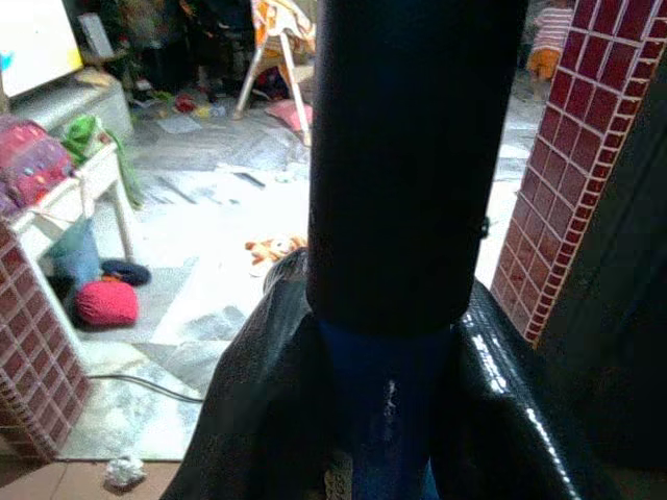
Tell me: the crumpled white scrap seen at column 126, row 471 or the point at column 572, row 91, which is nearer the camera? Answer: point at column 572, row 91
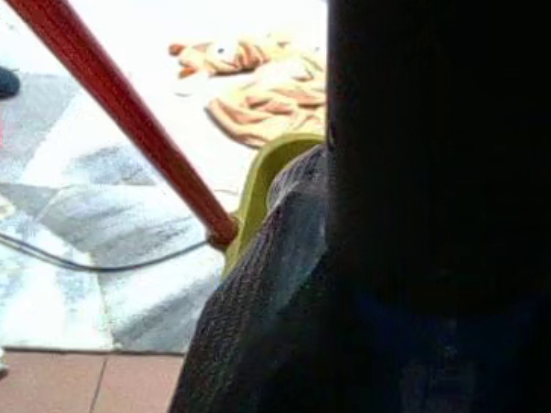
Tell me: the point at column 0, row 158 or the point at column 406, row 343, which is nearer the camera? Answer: point at column 406, row 343
